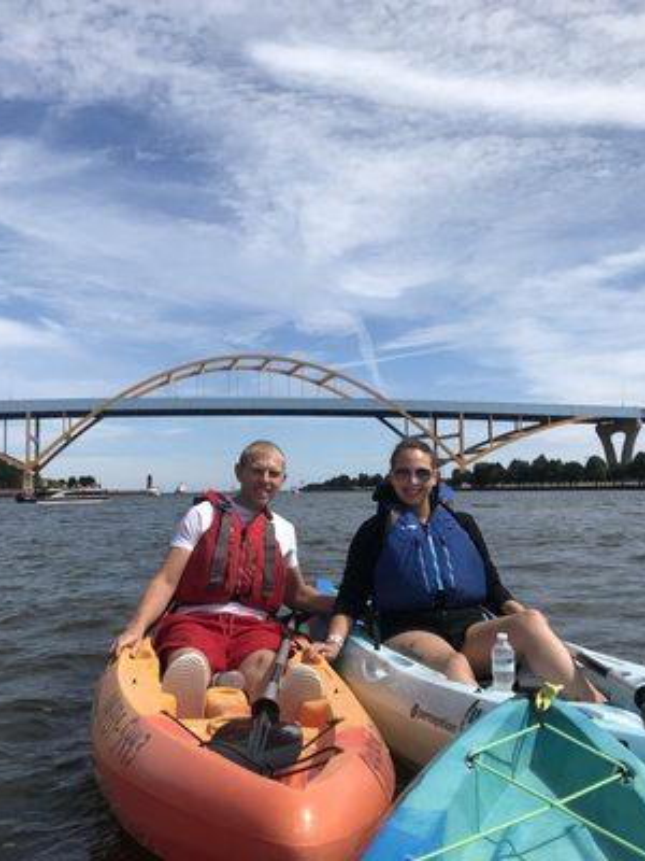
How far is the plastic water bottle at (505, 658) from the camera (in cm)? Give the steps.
Opposite edges: (503, 632), (503, 692)
Real size ≈ 27.1 cm
Size in the image = 692 - 632 = 60 px
Focal length ≈ 870 px
Depth = focal length × real size / size in the image = 870 × 27.1 / 60 = 392.9 cm
